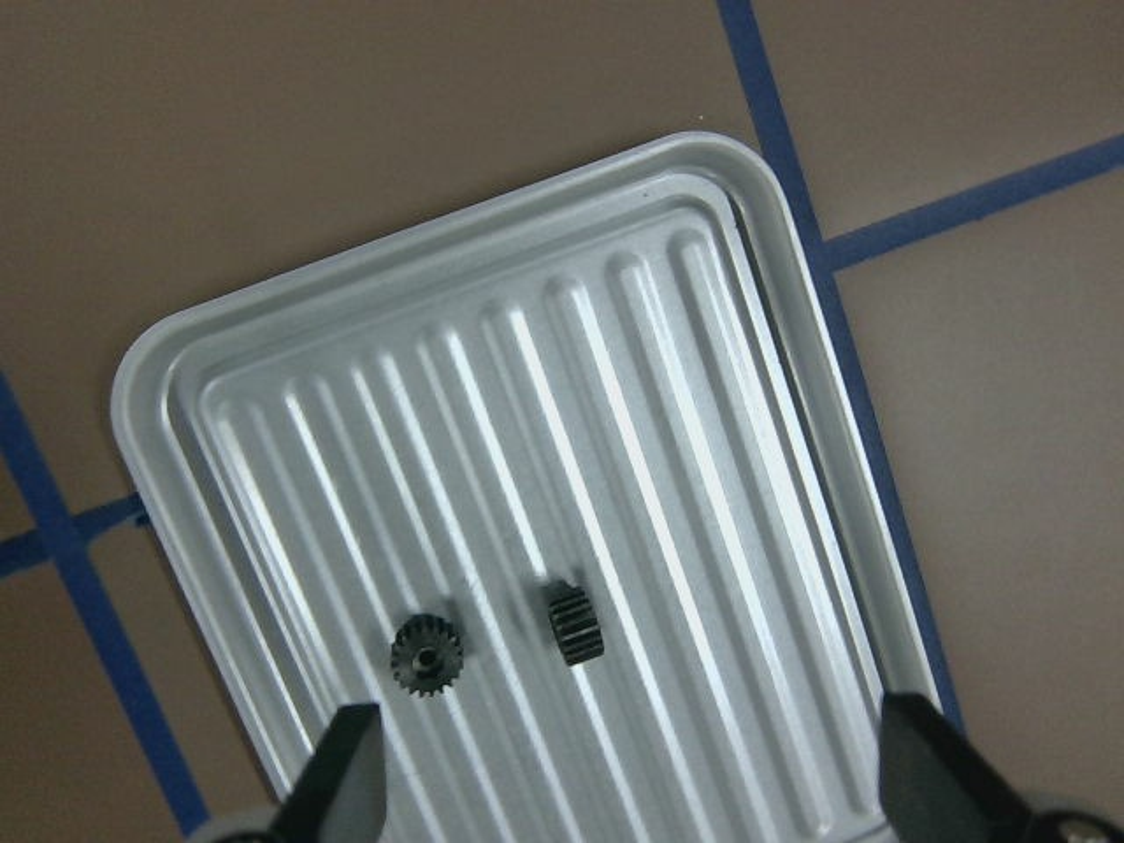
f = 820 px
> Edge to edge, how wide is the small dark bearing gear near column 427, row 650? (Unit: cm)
About 2.1 centimetres.
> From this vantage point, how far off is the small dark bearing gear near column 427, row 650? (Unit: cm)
About 24.4 centimetres.
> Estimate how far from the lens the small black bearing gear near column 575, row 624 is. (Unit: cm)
About 23.8 centimetres.
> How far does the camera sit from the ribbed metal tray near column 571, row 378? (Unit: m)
About 0.249 metres.
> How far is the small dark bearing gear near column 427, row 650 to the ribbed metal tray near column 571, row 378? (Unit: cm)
About 9.2 centimetres.
